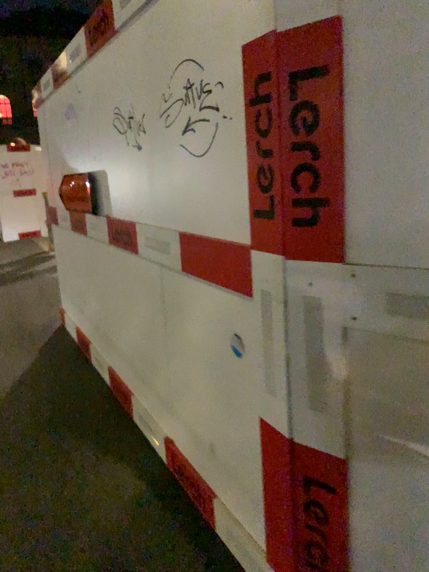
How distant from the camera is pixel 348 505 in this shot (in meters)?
1.23

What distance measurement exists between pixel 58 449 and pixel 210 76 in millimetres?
1984

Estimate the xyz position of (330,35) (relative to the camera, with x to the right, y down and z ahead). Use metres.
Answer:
(0.24, -0.50, 0.98)

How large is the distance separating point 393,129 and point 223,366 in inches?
37.2

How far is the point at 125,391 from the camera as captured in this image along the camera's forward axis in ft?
9.43

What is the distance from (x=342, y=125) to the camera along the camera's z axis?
99 cm

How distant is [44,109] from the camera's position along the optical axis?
3977 millimetres

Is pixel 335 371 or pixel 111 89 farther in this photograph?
pixel 111 89

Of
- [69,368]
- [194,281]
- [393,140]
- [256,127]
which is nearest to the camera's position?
[393,140]

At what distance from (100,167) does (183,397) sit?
1.37 meters

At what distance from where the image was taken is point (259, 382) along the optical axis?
4.61ft

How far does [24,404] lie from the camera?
2994 mm

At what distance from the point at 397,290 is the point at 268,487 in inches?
31.9

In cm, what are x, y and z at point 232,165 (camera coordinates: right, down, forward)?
(5, -32, 135)

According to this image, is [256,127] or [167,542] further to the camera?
[167,542]

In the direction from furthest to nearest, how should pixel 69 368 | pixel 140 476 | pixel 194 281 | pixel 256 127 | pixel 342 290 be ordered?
pixel 69 368, pixel 140 476, pixel 194 281, pixel 256 127, pixel 342 290

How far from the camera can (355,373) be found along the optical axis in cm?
112

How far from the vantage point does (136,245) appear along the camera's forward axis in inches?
86.7

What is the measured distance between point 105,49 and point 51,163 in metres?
2.09

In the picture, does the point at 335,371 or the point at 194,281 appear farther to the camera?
the point at 194,281

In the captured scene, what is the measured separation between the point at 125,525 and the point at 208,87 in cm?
166

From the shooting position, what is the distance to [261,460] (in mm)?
1479

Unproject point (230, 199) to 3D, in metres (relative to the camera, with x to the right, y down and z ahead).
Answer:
(0.05, -0.24, 1.40)
